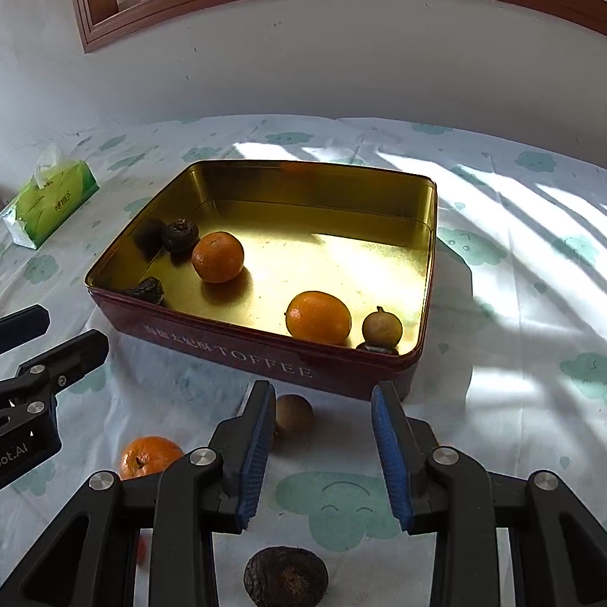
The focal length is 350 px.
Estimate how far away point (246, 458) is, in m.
0.078
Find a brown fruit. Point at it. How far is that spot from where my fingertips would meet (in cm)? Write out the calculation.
Where the fingertips would meet: pixel (325, 397), depth ≈ 12.9 cm
Brown fruit: pixel (293, 412), depth ≈ 17.6 cm
Forward = object depth - fingertip depth = 17.6 - 12.9 = 4.7 cm
Right of the fingertips ≈ -1.6 cm
Down from the fingertips ≈ 2.1 cm
Distance = √(forward² + right² + down²) = √(4.7² + (-1.6)² + 2.1²) = 5.4 cm
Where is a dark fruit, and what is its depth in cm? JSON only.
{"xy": [286, 581], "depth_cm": 11.6}
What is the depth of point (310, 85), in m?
0.561
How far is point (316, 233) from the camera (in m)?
0.298
